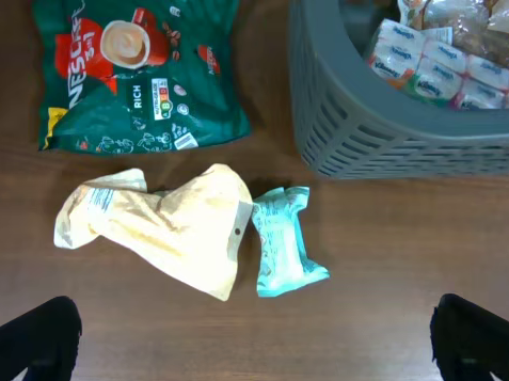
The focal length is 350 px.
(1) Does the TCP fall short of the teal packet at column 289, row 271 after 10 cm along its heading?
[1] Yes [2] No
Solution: 1
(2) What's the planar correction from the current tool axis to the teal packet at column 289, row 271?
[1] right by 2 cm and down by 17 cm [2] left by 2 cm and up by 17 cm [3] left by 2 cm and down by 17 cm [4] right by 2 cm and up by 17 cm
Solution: 1
